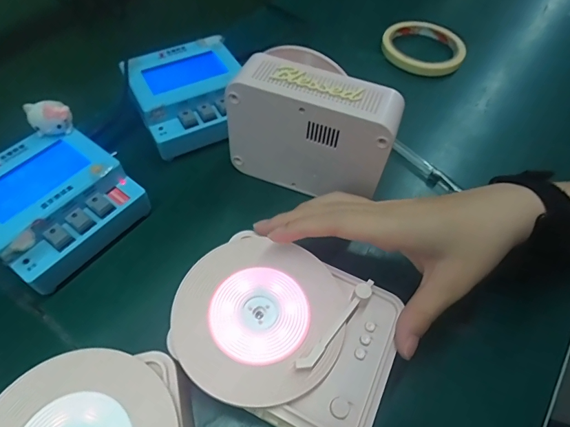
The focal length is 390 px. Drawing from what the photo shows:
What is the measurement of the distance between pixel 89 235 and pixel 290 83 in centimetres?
18.1

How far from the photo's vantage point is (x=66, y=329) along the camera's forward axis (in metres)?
0.271

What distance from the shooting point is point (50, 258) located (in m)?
0.269

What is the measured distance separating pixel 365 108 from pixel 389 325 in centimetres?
14.3

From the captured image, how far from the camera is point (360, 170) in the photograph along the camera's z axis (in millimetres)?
296

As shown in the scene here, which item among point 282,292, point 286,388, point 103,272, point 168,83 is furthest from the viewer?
point 168,83

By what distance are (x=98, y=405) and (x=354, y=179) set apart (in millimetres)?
223

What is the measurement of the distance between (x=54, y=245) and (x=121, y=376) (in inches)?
4.55

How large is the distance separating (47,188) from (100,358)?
140mm

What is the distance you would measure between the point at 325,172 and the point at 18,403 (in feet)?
0.796

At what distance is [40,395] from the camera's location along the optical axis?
202mm

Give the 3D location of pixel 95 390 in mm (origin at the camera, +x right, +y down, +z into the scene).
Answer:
(-100, 94, 207)

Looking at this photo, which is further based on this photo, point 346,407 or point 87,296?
point 87,296

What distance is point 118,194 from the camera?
0.302 metres

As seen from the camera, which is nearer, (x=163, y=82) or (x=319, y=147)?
(x=319, y=147)

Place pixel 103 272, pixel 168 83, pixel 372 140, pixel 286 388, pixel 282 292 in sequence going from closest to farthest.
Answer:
pixel 286 388 < pixel 282 292 < pixel 372 140 < pixel 103 272 < pixel 168 83

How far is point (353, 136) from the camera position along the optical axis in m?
0.275

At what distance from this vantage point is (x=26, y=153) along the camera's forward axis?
0.979ft

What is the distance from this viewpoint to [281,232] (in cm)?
24.2

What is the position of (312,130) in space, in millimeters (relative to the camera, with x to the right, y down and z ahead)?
(20, -60, 286)

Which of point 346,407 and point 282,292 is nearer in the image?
point 346,407

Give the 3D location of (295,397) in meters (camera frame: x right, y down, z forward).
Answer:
(0.006, 0.099, 0.211)

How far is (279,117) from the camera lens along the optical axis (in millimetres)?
288
